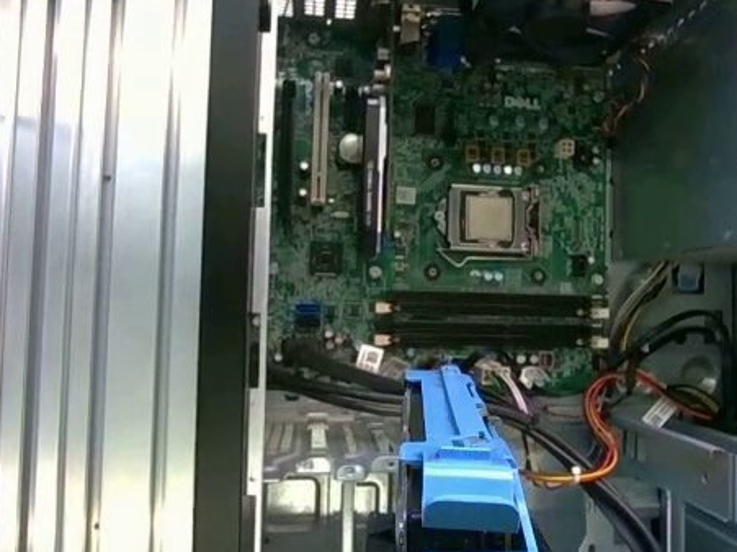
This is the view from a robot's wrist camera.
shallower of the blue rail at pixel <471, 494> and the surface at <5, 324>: The blue rail at pixel <471, 494>
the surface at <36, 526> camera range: 42.1 centimeters
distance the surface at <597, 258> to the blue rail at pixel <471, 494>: 36.8 centimeters
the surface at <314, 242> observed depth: 42.6 centimeters
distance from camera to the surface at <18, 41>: 43.7 centimeters
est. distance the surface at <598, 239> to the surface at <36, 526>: 41.5 centimeters
